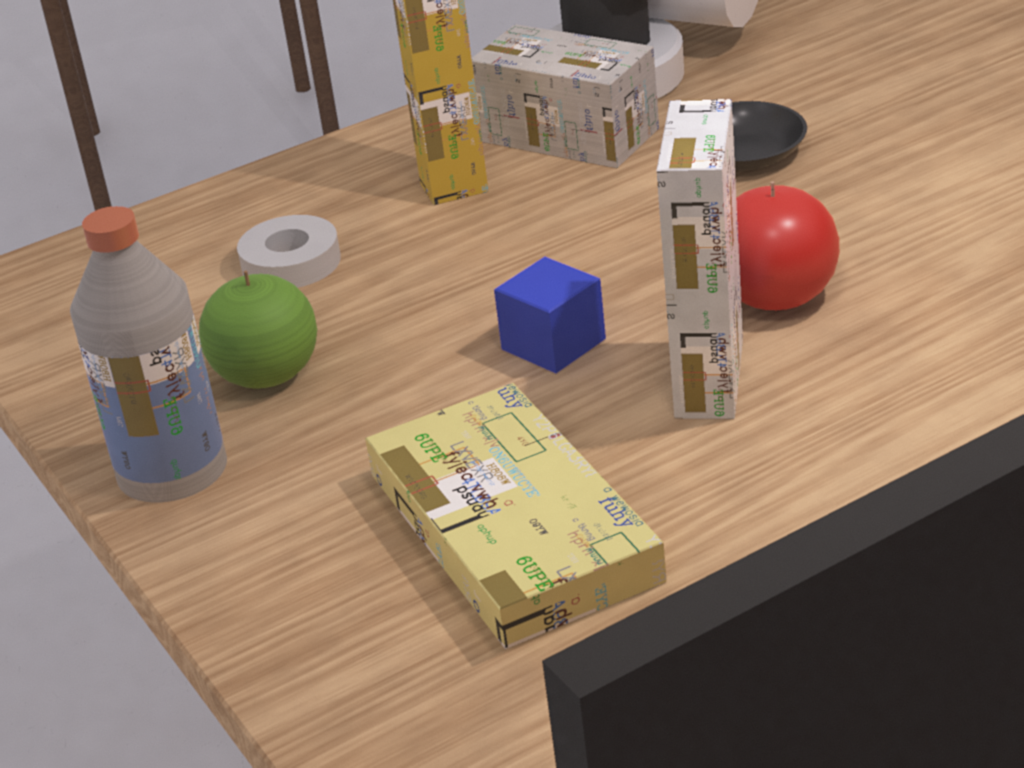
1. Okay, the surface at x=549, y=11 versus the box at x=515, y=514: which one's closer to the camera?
The box at x=515, y=514
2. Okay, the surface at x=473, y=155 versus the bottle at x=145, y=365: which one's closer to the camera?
The bottle at x=145, y=365
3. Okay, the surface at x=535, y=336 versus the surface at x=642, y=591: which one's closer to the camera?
The surface at x=642, y=591
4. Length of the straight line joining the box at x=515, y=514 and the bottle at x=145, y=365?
234 mm
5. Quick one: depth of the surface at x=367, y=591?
1105 mm
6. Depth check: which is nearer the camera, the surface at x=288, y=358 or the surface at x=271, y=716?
The surface at x=271, y=716
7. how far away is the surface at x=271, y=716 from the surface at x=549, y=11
2795 mm
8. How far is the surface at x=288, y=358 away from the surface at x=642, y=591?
305 mm
